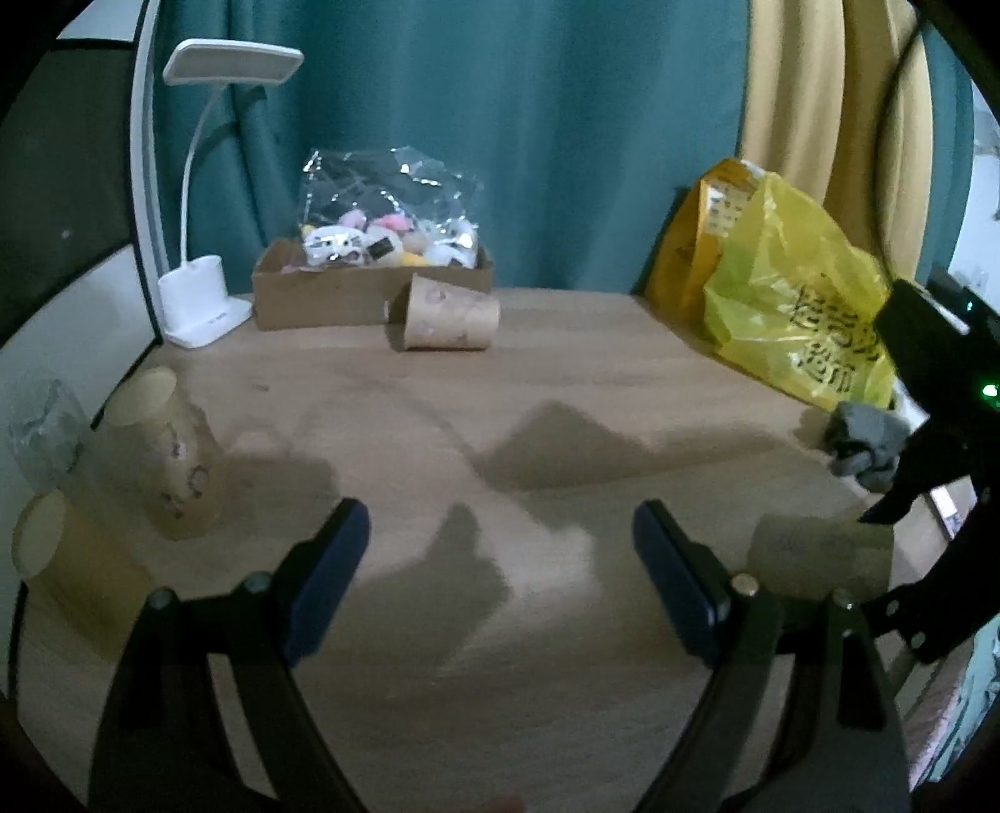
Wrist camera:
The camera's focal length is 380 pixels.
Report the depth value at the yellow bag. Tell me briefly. The yellow bag sits about 35.8 cm away.
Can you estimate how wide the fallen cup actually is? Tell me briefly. Around 8.4 cm across.
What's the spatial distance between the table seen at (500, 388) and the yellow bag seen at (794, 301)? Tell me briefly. About 38.4 cm apart.
